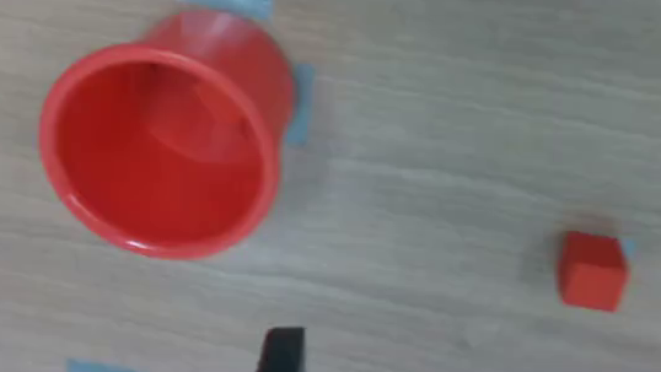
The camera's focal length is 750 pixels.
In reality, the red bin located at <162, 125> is 0.107 m wide.
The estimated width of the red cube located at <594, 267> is 0.031 m.
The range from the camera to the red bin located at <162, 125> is 0.365 m.
